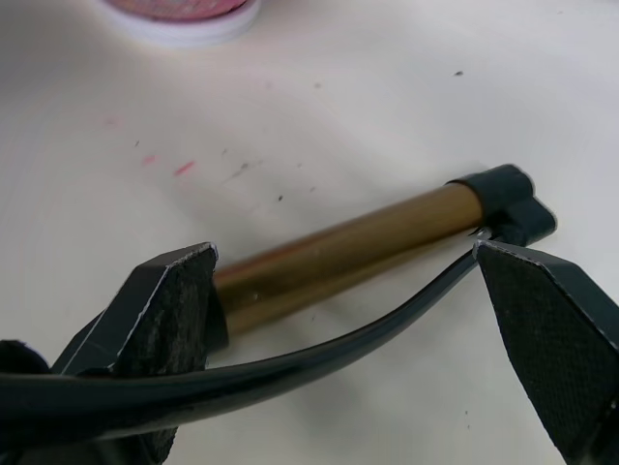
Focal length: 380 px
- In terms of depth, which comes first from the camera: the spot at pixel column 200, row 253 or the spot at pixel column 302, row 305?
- the spot at pixel column 200, row 253
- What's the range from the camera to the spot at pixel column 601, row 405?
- approximately 0.060 m
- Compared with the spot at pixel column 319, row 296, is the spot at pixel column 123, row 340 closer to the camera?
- yes
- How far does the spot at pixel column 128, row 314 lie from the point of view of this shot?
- approximately 0.063 m
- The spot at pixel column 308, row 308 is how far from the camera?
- approximately 0.179 m
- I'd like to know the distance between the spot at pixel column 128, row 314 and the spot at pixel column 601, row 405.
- approximately 0.079 m
